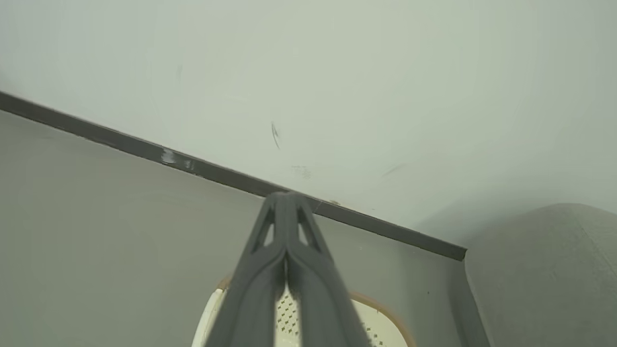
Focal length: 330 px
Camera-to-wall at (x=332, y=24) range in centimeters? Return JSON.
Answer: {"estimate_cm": 50.6}
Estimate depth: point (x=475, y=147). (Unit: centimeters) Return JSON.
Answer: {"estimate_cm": 63.7}
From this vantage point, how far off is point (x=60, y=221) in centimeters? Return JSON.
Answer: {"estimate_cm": 54.1}
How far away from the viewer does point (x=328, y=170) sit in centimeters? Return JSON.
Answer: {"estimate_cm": 70.2}
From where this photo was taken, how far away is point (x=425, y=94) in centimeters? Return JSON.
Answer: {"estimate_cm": 57.3}
